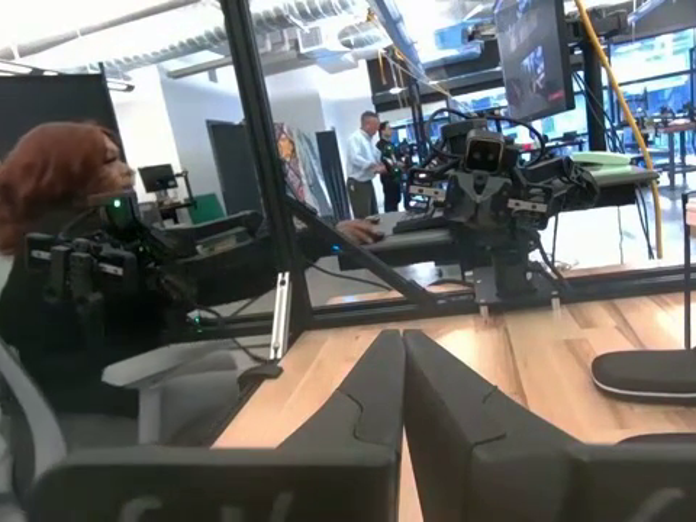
I'm trying to tell which is farther from the camera, pixel x=471, y=184 or pixel x=471, y=440. Answer: pixel x=471, y=184
In this picture, how far from the camera is pixel x=645, y=350? In centimeters, please. Answer: 48.1
Between pixel x=645, y=350 and pixel x=402, y=106, what's the distance? In centimeters, please. Answer: 460.5
